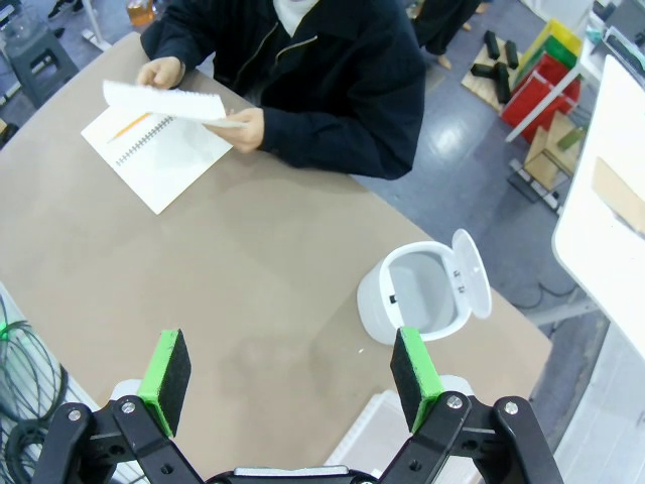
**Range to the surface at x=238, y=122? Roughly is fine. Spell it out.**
five hundred forty-two millimetres

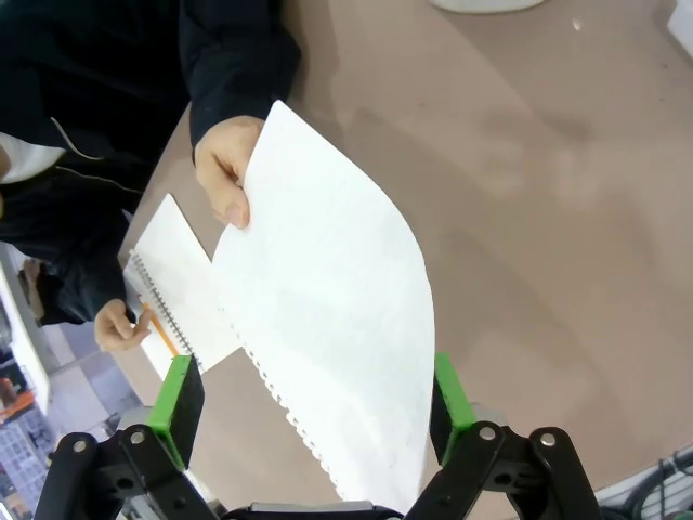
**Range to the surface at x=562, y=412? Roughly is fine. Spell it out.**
two hundred ninety-eight millimetres

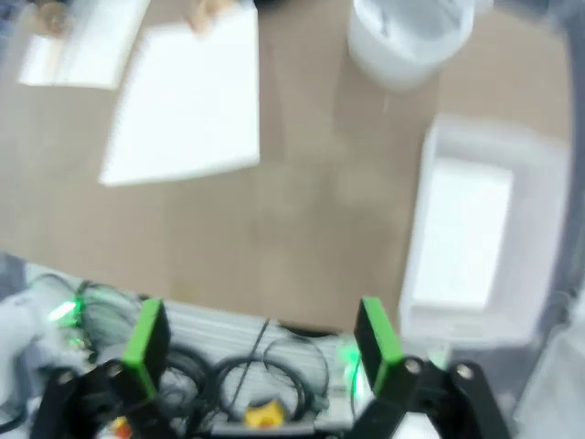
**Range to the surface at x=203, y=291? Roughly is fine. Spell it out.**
five hundred two millimetres

